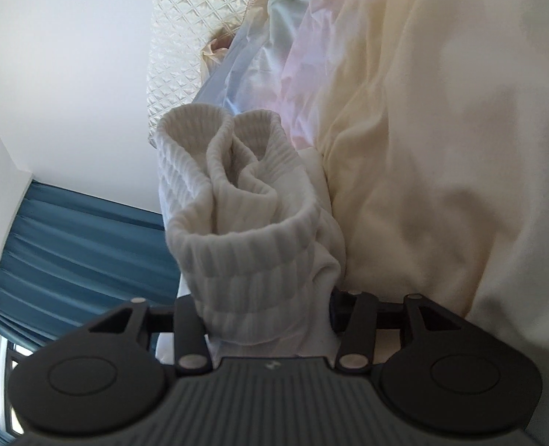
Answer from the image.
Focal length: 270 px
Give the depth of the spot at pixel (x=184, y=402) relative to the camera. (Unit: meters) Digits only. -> 0.04
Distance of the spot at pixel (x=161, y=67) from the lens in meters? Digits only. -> 0.77
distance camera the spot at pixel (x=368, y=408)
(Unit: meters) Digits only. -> 0.04
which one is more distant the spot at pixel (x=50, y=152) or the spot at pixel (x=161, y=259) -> spot at pixel (x=161, y=259)
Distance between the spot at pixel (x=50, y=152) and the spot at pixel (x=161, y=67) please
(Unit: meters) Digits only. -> 1.33
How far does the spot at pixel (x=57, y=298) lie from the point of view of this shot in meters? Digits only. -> 1.53
